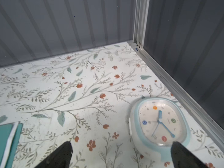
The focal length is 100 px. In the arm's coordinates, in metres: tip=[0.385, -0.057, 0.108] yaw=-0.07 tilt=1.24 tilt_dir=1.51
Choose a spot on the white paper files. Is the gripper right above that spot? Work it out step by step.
White paper files: at (8, 145)
Going straight down, the gripper lands at: (121, 167)
Gap right in the picture ≈ -0.201 m
Gap up in the picture ≈ 0.030 m
Picture right, in the arm's axes = (cos(yaw), sin(yaw)) = (cos(-0.07), sin(-0.07)) = (0.998, -0.070)
Picture up, in the arm's axes = (-sin(yaw), cos(yaw)) = (0.070, 0.998)
Move = gap right × picture right + gap up × picture up = -0.201 × (0.998, -0.070) + 0.030 × (0.070, 0.998) = (-0.198, 0.044) m
Target = tip + move = (0.385, -0.057) + (-0.198, 0.044) = (0.187, -0.013) m
Distance to move = √((-0.198)² + 0.044²) = 0.203 m
Lined up (within 0.02 m)? 0.203 ≥ 0.02, so no
